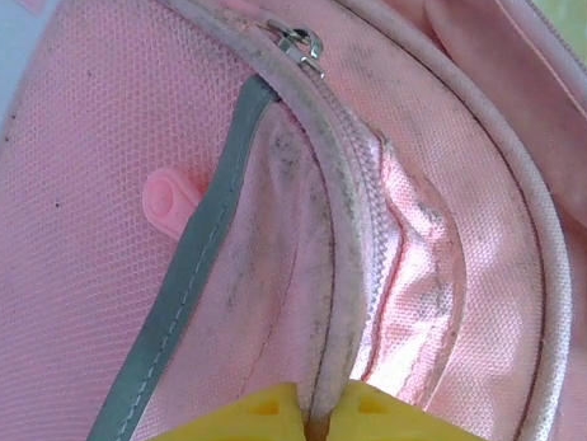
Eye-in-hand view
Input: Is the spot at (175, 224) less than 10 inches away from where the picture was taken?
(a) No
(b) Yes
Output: b
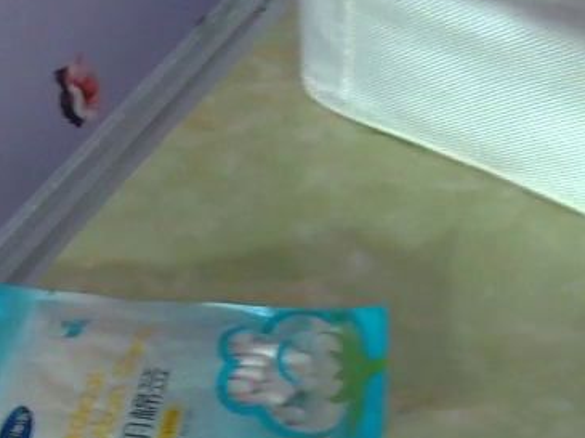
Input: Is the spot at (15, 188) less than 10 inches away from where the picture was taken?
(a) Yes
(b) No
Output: b
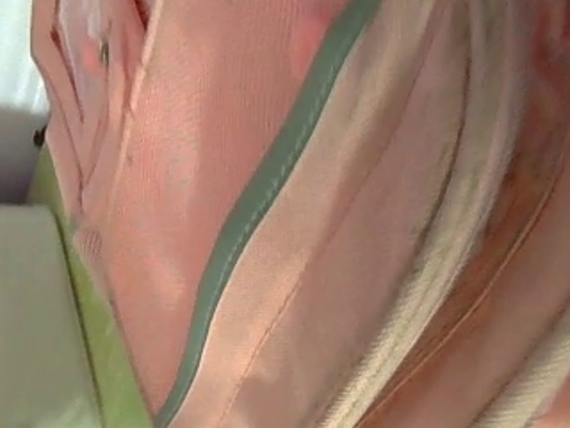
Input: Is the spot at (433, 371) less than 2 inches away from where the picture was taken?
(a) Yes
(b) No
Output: b
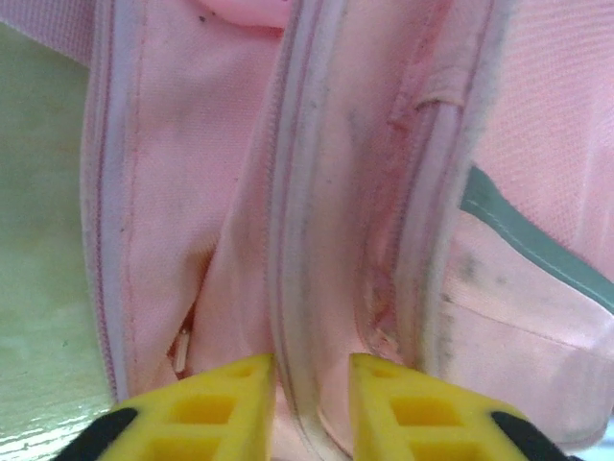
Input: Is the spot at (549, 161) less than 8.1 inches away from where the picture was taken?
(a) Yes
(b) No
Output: a
